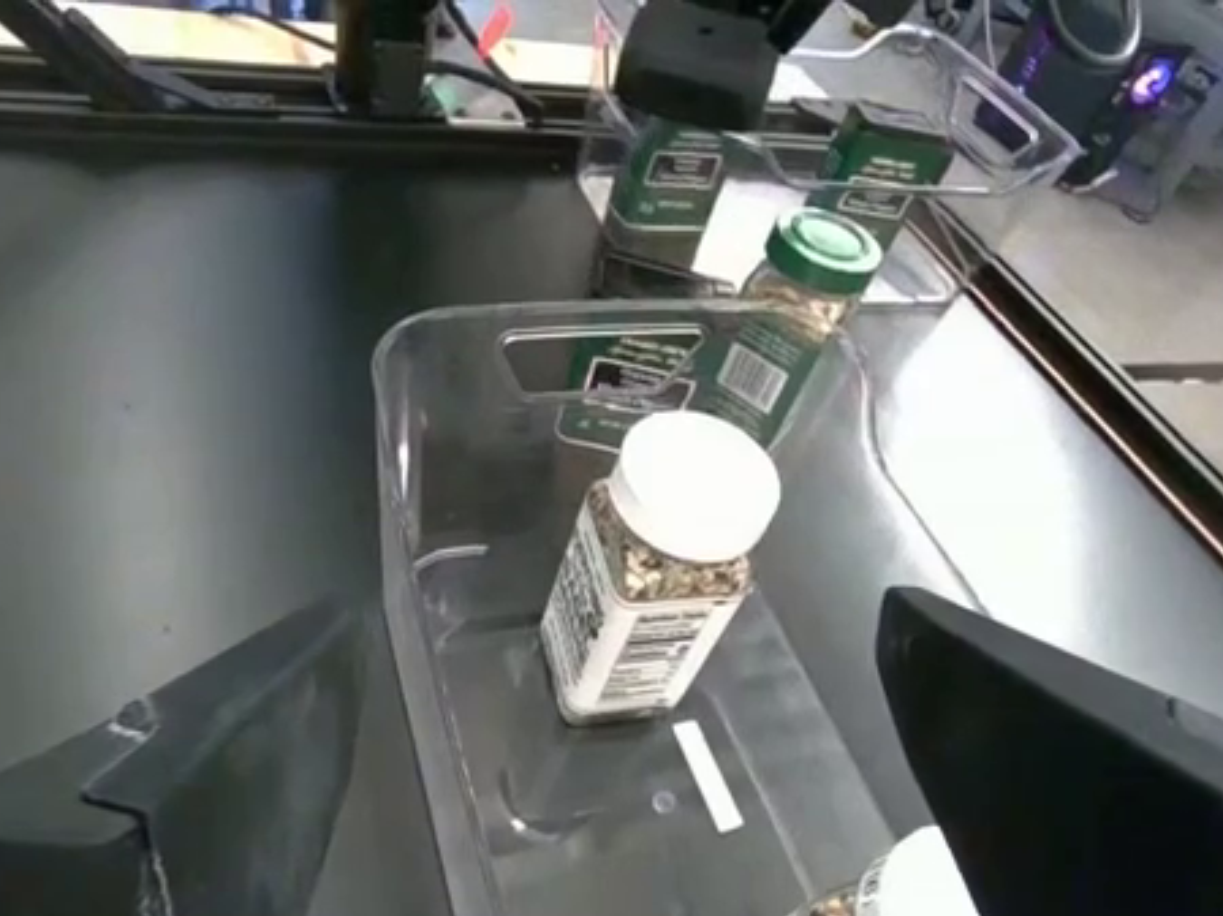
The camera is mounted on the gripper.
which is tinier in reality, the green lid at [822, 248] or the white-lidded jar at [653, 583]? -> the green lid
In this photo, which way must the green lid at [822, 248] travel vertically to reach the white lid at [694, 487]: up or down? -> down
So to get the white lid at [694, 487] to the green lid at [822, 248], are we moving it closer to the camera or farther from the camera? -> farther
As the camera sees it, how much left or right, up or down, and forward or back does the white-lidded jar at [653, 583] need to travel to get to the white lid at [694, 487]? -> right: 1.0 cm; up: 2.6 cm; back: 0.6 cm
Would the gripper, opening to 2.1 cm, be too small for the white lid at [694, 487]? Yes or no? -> yes
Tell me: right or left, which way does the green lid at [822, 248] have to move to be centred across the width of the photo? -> left
